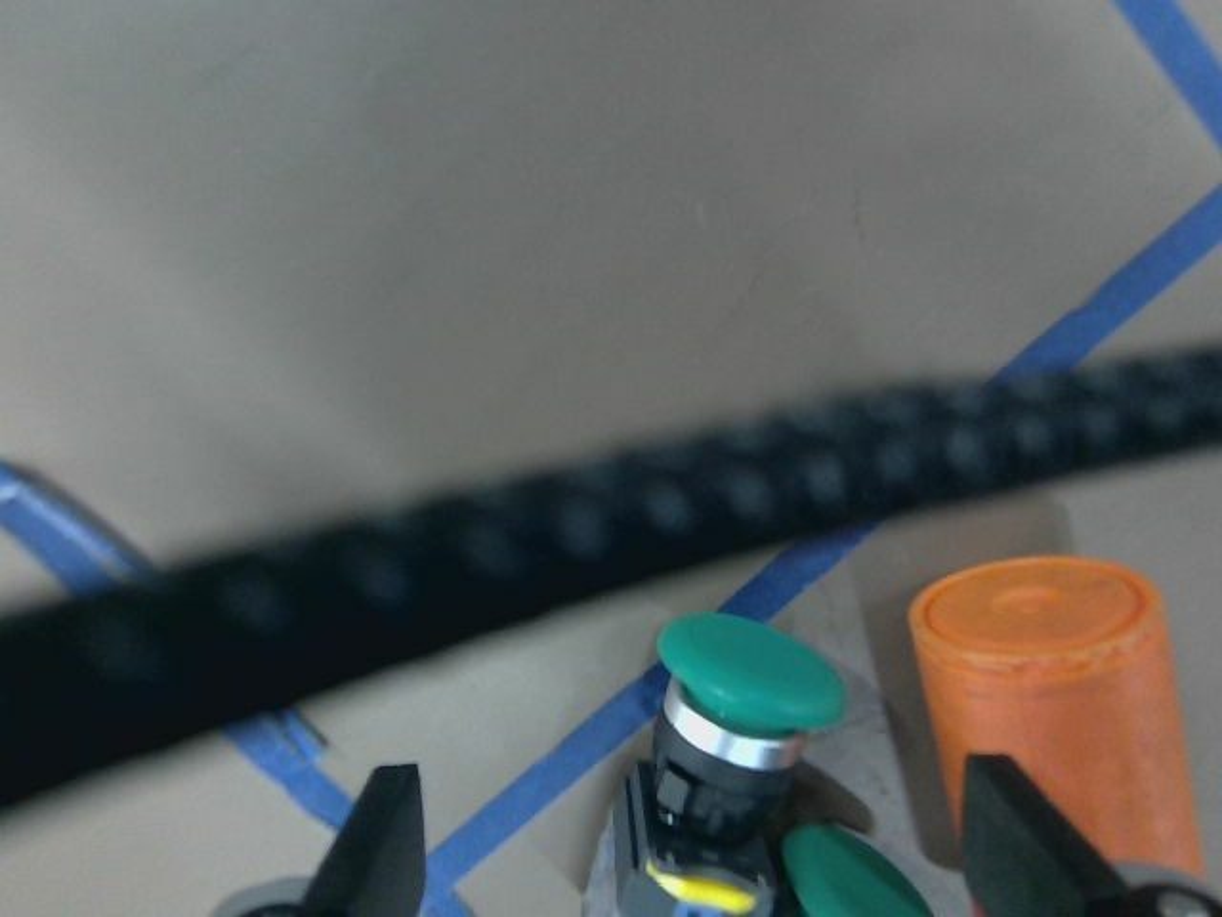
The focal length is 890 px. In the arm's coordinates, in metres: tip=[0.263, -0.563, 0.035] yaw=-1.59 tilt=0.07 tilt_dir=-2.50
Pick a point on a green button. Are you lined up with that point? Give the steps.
Green button: at (753, 679)
Where the gripper would land: (677, 745)
Gap right in the picture ~ 0.014 m
Gap up in the picture ~ 0.013 m
Picture right, in the arm's axes = (cos(yaw), sin(yaw)) = (cos(-1.59), sin(-1.59)) = (-0.019, -1.000)
Picture up, in the arm's axes = (-sin(yaw), cos(yaw)) = (1.000, -0.019)
Move = gap right * picture right + gap up * picture up = 0.014 * (-0.019, -1.000) + 0.013 * (1.000, -0.019) = (0.013, -0.014) m
Goal = tip + move = (0.263, -0.563) + (0.013, -0.014) = (0.276, -0.577) m
Length of the move = sqrt(0.013**2 + (-0.014)**2) = 0.019 m
Lined up (within 0.02 m)? 0.019 < 0.02, so yes
